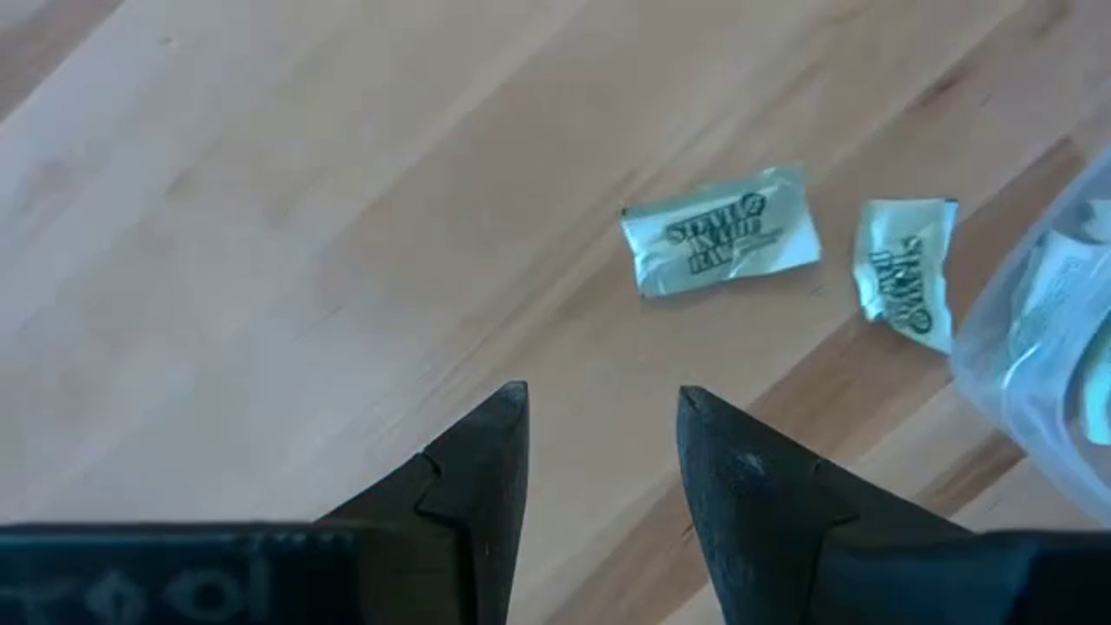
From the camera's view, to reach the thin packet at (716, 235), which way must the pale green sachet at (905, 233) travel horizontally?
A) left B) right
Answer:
A
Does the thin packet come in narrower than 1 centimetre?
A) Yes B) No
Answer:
B
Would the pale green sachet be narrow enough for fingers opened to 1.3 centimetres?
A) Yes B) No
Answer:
B
